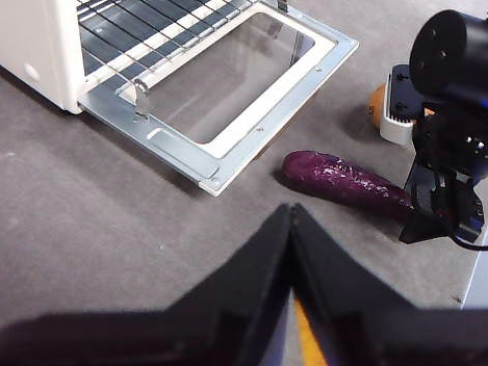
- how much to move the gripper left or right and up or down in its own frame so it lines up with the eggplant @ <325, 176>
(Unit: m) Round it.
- You'd move 0.03 metres right and 0.14 metres down.
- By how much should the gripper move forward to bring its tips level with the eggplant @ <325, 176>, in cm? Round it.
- Roughly 31 centimetres.
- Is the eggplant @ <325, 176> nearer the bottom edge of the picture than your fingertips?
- No.
